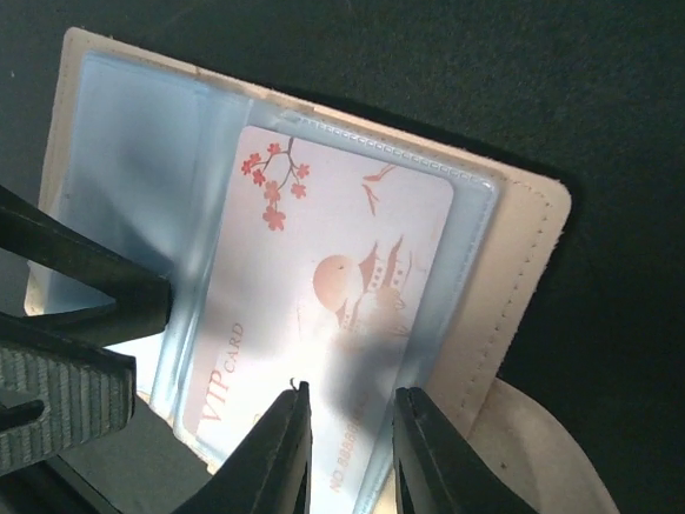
**Question:** Tell me whether pixel (x=552, y=356) is closer to the camera than pixel (x=101, y=108).
**Answer:** yes

**Question:** the depth at pixel (x=558, y=459)? Use a full sentence.
**Answer:** The range from the camera to pixel (x=558, y=459) is 8.9 centimeters.

**Question:** Say the depth of pixel (x=257, y=152). Use a full sentence.
**Answer:** Pixel (x=257, y=152) appears at a camera distance of 11.1 centimeters.

**Question:** Camera-to-pixel (x=513, y=459) range? Use a full sentence.
**Answer:** Pixel (x=513, y=459) appears at a camera distance of 9.3 centimeters.

